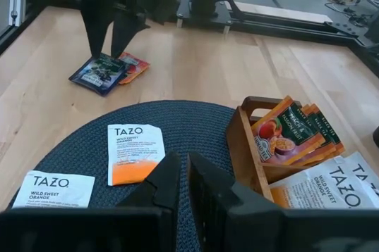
How long is a straight line from the fingertips to the brown wooden tray at <248, 151> (cm)? Tell me briefly.
About 15.3 cm from the brown wooden tray at <248, 151>.

